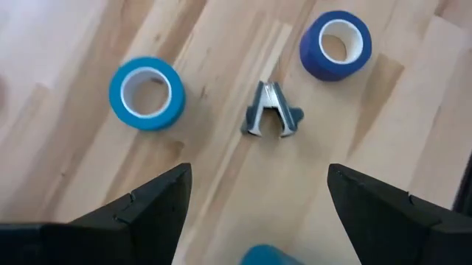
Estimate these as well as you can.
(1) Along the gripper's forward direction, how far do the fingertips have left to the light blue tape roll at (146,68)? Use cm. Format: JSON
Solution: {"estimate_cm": 11.2}
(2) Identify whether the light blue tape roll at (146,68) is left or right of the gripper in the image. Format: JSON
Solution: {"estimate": "left"}
